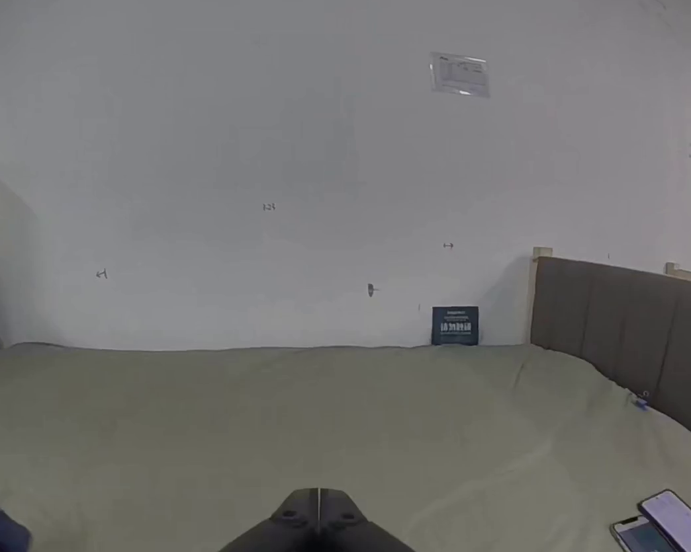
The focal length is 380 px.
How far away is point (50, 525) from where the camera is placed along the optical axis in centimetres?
31.2

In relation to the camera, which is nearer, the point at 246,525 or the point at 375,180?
the point at 246,525

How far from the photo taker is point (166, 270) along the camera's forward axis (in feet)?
3.98

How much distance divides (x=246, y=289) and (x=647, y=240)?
170.1 cm

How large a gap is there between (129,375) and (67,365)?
0.27m

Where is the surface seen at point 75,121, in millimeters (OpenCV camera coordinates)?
(-1011, -636, 1136)

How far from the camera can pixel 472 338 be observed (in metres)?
1.31

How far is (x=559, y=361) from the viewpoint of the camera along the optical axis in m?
0.94

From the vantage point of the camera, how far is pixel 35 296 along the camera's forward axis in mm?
1176

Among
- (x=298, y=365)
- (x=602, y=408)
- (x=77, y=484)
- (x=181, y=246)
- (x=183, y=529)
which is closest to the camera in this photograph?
(x=183, y=529)

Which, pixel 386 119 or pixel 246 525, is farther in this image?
pixel 386 119

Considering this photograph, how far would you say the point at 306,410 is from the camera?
2.398 feet

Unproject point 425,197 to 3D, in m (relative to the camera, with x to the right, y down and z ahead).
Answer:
(0.272, -0.272, 1.262)

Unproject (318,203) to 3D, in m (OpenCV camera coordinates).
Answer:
(-0.089, -0.240, 1.237)

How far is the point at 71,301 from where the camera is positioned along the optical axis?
1191 millimetres

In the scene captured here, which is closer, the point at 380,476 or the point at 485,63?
the point at 380,476

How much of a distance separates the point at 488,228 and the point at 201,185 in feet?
3.29

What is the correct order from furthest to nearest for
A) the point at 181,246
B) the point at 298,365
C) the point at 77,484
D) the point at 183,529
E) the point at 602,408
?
the point at 181,246 → the point at 298,365 → the point at 602,408 → the point at 77,484 → the point at 183,529

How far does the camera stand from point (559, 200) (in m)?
1.30

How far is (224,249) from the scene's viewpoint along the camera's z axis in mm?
1224

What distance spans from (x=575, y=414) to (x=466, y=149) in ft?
3.12

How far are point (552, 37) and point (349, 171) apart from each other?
1.07m

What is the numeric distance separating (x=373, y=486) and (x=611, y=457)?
419 mm
